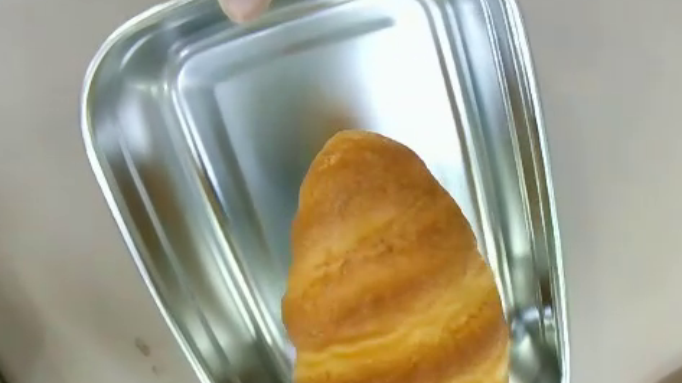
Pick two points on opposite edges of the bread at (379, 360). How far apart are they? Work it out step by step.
Physical size ≈ 4.8 cm
Edge pixels: (294, 375), (508, 339)
Size in pixels = √((508 − 294)² + (375 − 339)²) = 217 px
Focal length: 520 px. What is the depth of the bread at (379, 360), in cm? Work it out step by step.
Depth = focal length × physical size / size in pixels = 520 × 4.8 / 217 = 11.5 cm
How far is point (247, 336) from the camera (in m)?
0.214
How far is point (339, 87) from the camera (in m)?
0.184
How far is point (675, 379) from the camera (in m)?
0.270
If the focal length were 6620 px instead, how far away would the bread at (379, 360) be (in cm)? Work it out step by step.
Depth = focal length × physical size / size in pixels = 6620 × 4.8 / 217 = 146.4 cm
